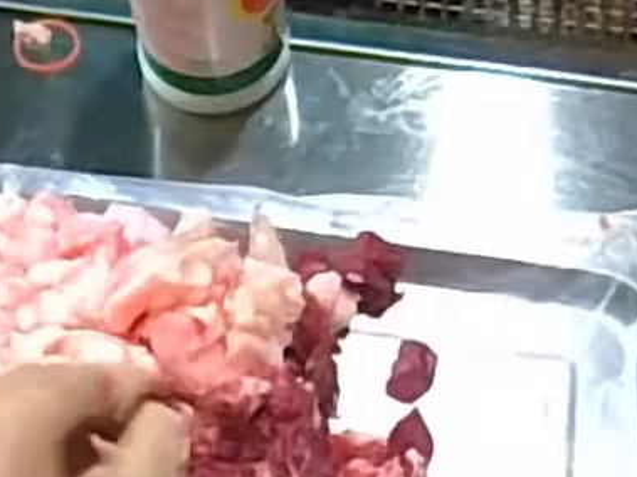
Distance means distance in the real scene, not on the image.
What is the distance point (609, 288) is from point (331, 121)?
140mm

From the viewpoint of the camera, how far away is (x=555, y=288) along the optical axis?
42.6cm

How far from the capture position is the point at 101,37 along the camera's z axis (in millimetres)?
505

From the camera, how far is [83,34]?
504 mm

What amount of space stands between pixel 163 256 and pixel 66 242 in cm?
3.9

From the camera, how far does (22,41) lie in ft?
1.638

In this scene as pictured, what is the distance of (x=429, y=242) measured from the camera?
1.414ft

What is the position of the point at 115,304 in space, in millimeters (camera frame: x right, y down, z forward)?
(-70, 23, 379)

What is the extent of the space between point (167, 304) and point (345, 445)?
80 mm

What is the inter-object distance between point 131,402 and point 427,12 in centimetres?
29.8

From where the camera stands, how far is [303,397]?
384 mm

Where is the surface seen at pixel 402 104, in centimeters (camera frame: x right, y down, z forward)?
(3.7, -6.0, 49.1)

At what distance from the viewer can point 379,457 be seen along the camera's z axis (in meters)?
0.385

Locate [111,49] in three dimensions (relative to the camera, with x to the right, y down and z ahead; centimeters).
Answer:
(-9.6, -8.8, 50.3)

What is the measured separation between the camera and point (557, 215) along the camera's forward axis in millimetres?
446

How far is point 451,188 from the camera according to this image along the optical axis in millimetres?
465

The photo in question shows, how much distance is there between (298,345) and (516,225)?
104 millimetres

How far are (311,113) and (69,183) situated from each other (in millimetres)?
111
